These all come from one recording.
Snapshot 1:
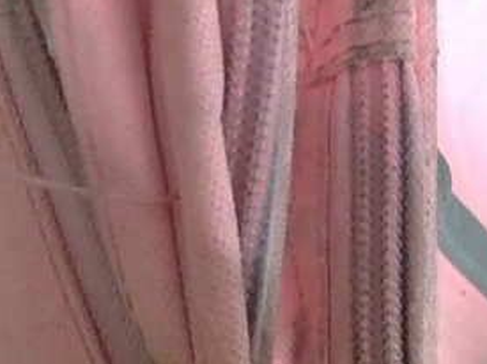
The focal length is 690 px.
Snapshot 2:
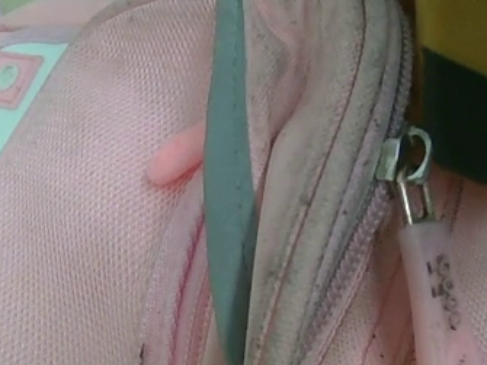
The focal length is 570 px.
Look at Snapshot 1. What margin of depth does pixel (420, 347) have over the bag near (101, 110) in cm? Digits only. 2
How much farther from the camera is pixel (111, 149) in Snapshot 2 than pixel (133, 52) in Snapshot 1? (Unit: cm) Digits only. 8
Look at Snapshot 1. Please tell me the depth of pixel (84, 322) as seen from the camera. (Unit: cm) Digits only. 10
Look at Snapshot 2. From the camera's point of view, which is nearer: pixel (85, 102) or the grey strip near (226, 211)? grey strip near (226, 211)
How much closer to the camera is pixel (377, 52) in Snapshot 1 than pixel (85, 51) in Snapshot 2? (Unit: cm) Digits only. 9
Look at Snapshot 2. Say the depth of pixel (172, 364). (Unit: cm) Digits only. 13
